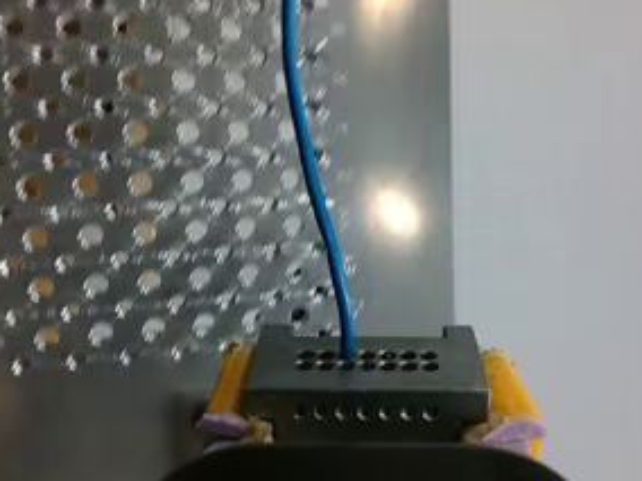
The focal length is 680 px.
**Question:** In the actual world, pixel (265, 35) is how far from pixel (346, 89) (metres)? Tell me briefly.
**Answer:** The distance is about 0.04 metres.

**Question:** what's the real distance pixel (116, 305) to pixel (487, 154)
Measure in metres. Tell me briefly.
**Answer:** It's about 0.18 metres.

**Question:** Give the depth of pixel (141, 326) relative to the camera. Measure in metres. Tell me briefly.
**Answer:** Around 0.28 metres.

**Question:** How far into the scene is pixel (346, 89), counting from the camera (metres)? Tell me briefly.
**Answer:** The depth is 0.29 metres.

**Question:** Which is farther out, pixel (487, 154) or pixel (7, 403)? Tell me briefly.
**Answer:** Pixel (487, 154) is further.

